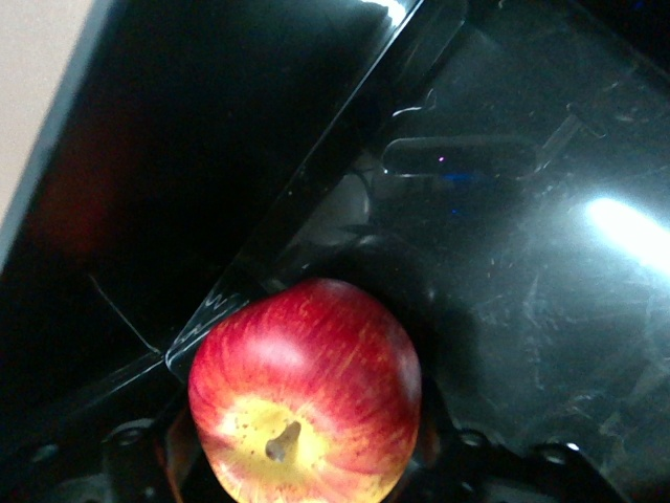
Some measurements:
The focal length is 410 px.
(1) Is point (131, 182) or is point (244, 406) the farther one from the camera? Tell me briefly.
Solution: Point (244, 406) is further.
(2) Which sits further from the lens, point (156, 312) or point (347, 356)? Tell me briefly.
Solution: Farther: point (156, 312)
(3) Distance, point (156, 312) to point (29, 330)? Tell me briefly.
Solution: 6 centimeters or so.
